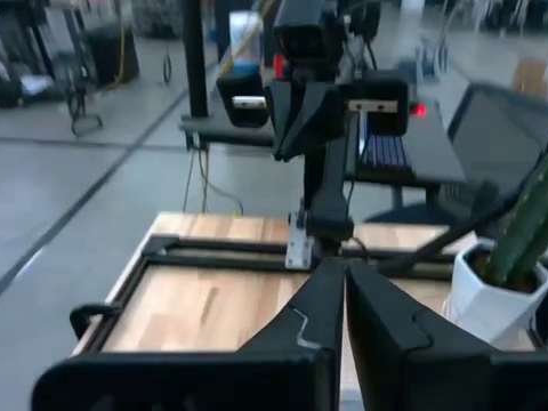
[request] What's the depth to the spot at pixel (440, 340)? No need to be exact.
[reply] 0.06 m
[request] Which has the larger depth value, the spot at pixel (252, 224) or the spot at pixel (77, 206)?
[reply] the spot at pixel (77, 206)
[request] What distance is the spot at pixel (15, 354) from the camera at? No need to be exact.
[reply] 1.58 m
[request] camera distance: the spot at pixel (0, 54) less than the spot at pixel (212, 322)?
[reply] no
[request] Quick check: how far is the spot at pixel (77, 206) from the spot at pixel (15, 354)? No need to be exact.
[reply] 1.03 m
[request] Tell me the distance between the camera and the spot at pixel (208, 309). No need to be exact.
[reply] 0.68 m
